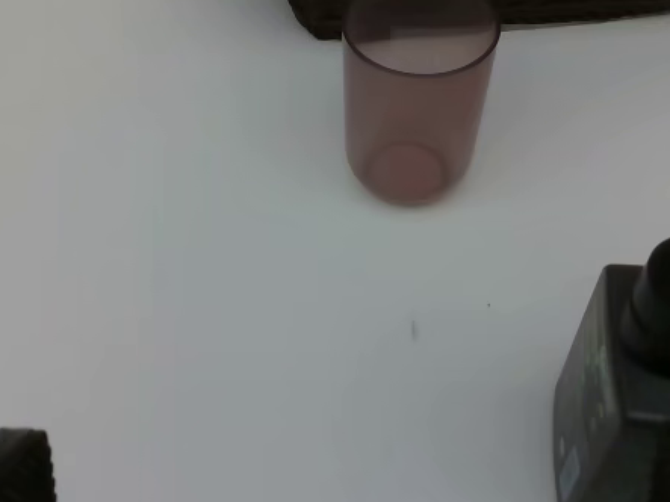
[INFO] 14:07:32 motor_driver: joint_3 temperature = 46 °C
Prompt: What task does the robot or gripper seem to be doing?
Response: It may be approaching something on the surface to pick it up, though a single photo doesn't make the task certain.

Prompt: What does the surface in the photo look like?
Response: It is a plain, smooth white surface with a couple of small dark marks.

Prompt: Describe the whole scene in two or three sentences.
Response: A translucent, brownish-pink cup stands near the top of a mostly empty white surface, with a dark object along the top edge behind it. Dark parts, probably belonging to the gripper, show at the lower left and right edges.

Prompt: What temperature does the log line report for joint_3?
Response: The log line reports 46 °C for joint_3.

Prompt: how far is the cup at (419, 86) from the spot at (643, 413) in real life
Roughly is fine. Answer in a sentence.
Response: The straight-line distance between the spot at (643, 413) and the cup at (419, 86) is 16 cm.

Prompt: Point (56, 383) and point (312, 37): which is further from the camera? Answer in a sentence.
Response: In terms of distance to the camera, between point (56, 383) and point (312, 37) the larger belongs to point (312, 37).

